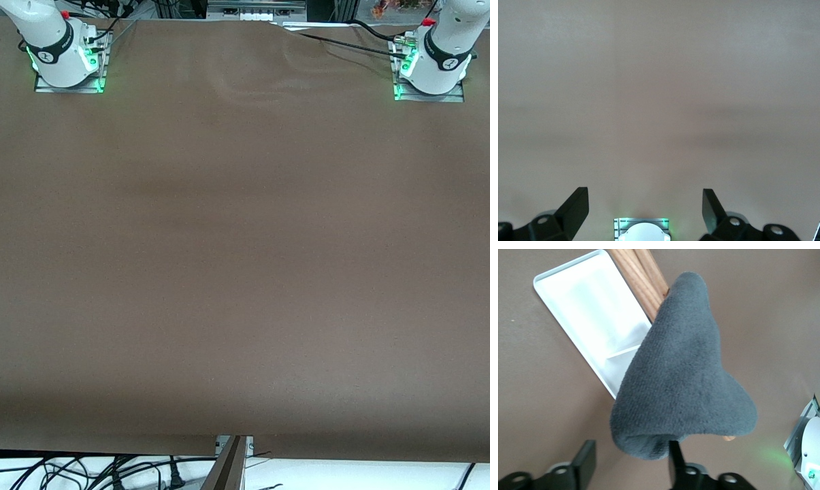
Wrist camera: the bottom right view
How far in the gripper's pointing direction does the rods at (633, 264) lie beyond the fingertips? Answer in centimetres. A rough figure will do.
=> 4 centimetres
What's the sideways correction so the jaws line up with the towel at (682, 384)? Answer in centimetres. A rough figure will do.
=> Right: 4 centimetres
